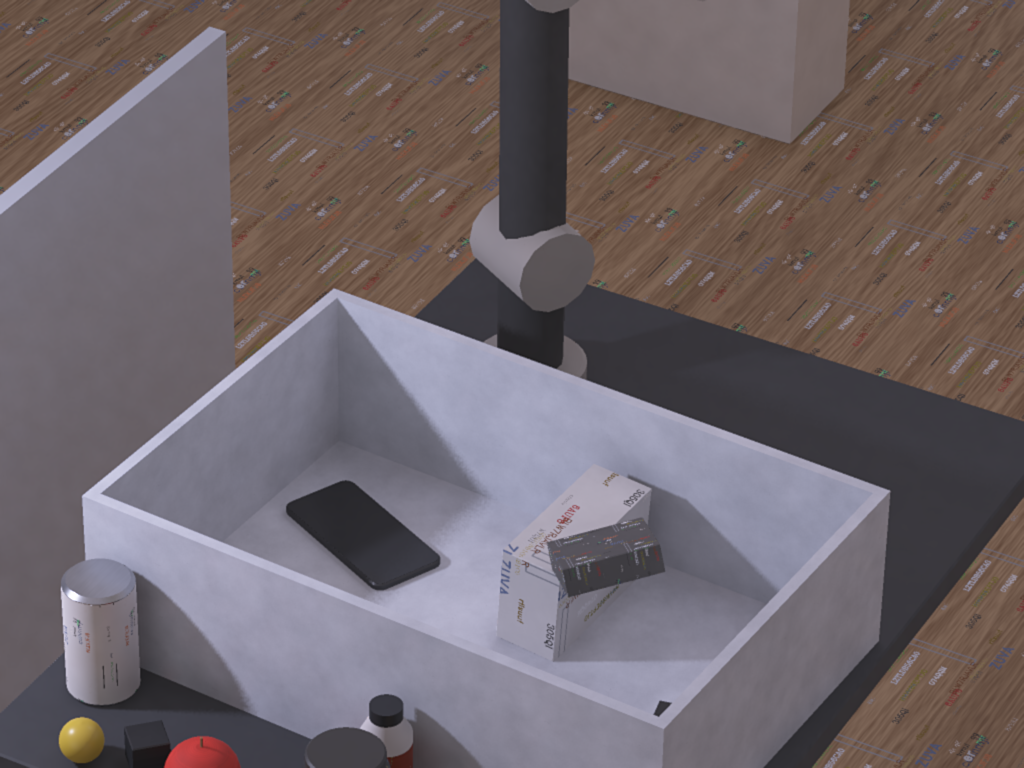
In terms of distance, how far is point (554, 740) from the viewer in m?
3.667

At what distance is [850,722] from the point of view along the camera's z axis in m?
4.889

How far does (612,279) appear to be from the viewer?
563.3 centimetres

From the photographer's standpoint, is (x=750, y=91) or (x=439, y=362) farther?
(x=750, y=91)

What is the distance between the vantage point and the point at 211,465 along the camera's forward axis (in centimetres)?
400.7

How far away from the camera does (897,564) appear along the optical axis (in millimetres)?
4061

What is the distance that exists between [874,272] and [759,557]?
1721mm

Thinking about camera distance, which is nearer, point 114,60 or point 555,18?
point 555,18

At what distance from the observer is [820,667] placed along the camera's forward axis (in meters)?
3.858

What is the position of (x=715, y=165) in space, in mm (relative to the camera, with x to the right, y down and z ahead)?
(276, -296, 5868)

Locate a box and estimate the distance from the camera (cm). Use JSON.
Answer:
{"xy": [605, 557], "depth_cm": 380.6}

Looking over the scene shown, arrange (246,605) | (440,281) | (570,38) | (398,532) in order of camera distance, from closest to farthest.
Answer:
(246,605), (398,532), (440,281), (570,38)

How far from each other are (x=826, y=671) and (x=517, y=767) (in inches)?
12.99

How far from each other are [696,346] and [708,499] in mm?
404

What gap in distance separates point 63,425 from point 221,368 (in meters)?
0.319

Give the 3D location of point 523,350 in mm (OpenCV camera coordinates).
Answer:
(11, -33, 4231)

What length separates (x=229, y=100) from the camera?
5992 millimetres

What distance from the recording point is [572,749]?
12.010ft
